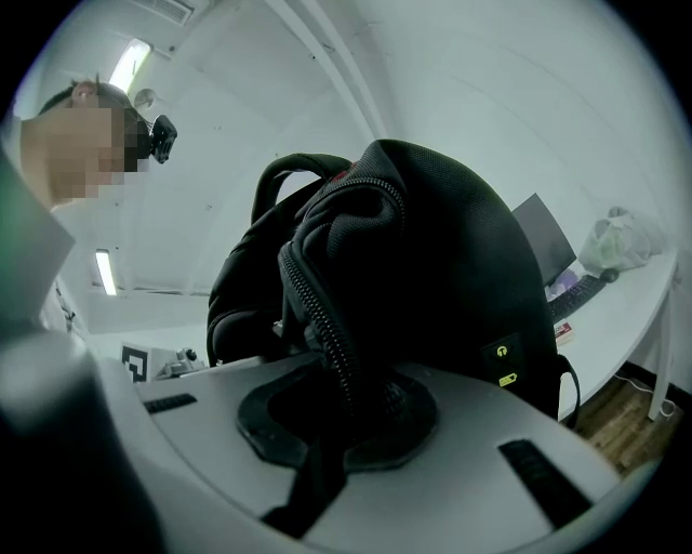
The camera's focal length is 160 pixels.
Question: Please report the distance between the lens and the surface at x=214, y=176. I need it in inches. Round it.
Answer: 61 in.

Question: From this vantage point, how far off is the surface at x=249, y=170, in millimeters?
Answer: 1741 mm.

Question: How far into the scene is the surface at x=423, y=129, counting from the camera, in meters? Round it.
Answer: 1.22 m.

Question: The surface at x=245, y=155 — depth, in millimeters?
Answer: 1542 mm.

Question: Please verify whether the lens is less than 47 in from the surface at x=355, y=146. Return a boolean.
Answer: False

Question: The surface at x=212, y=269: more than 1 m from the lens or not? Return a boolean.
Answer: True

